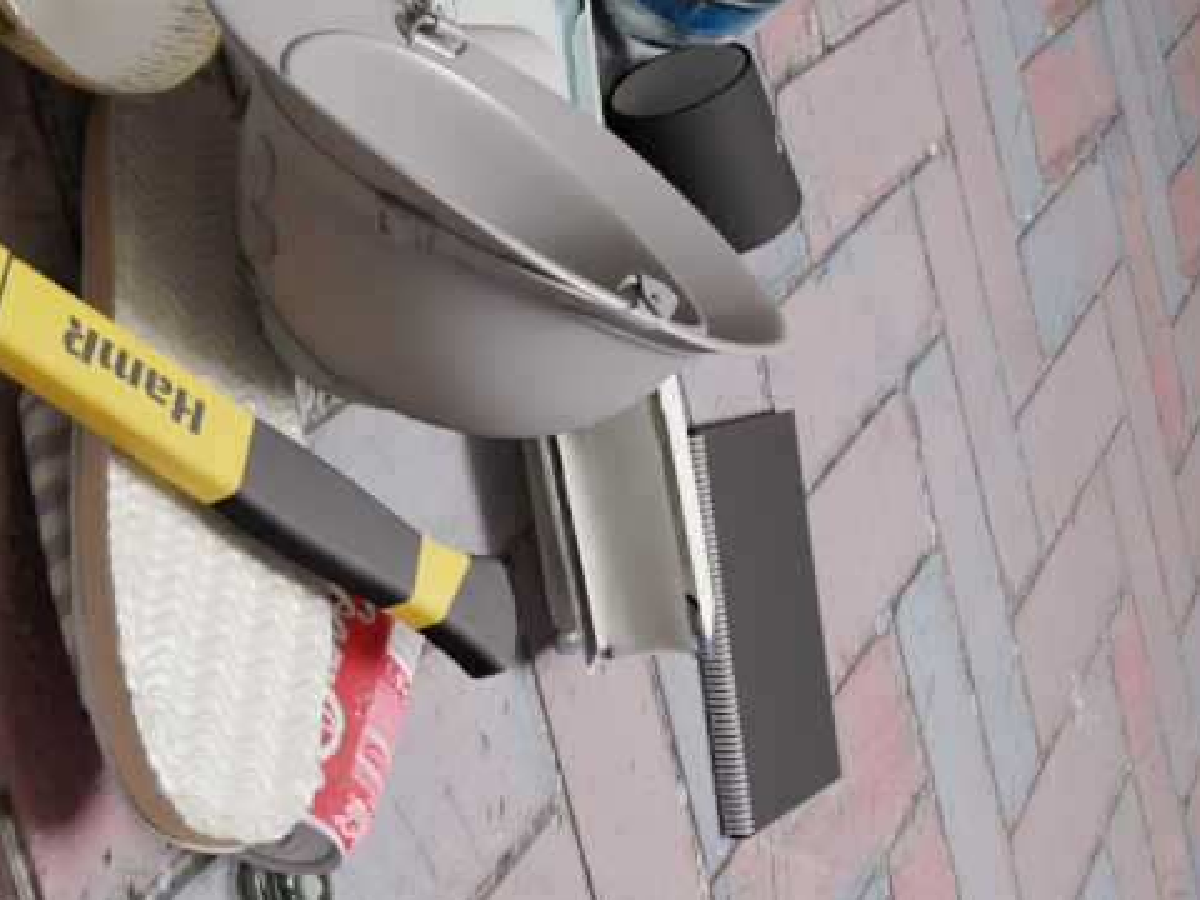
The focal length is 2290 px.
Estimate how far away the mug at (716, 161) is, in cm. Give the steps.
Edges: (639, 62), (798, 218)
Real size ≈ 11.6 cm
Size in the image = √((798 - 639)² + (218 - 62)²) = 223 px
Depth = focal length · real size / size in the image = 2290 · 11.6 / 223 = 119.1 cm
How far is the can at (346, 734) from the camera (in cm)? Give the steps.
Edges: (389, 614), (295, 874)
Real size ≈ 9.8 cm
Size in the image = √((389 - 295)² + (874 - 614)²) = 276 px
Depth = focal length · real size / size in the image = 2290 · 9.8 / 276 = 81.3 cm
